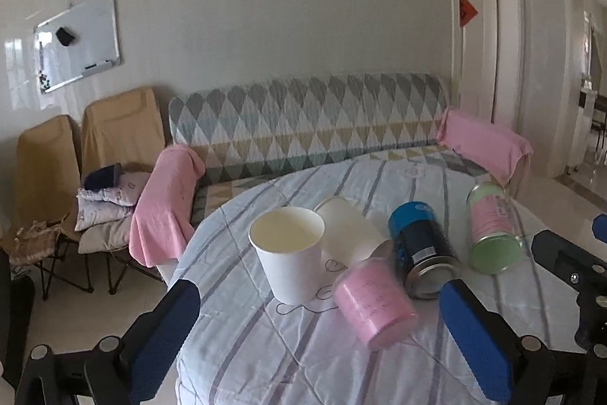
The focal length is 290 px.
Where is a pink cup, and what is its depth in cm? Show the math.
Position in the image: (370, 297)
Opposite edges: (347, 321), (403, 287)
Size in pixels = sqrt((403 - 347)**2 + (321 - 287)**2) = 66 px
Actual size ~ 5.8 cm
Depth = focal length * actual size / size in pixels = 290 * 5.8 / 66 = 25.5 cm
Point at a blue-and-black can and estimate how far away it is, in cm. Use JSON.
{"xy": [427, 261], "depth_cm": 27.0}
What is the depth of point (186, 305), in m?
0.092
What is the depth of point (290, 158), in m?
1.464
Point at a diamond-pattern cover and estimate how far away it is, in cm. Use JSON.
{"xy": [278, 126], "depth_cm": 141.0}
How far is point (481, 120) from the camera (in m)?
1.438
